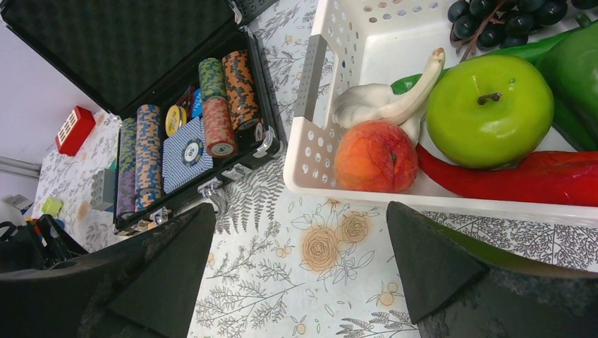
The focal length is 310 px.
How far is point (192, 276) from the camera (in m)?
0.12
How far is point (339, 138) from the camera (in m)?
0.30
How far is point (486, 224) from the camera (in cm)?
23.3
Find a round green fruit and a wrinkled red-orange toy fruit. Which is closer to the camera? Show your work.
Round green fruit: at (491, 101), depth: about 19.3 cm
Wrinkled red-orange toy fruit: at (376, 156), depth: about 21.7 cm
Compare the depths: 19.3 < 21.7
Closer to the camera: round green fruit
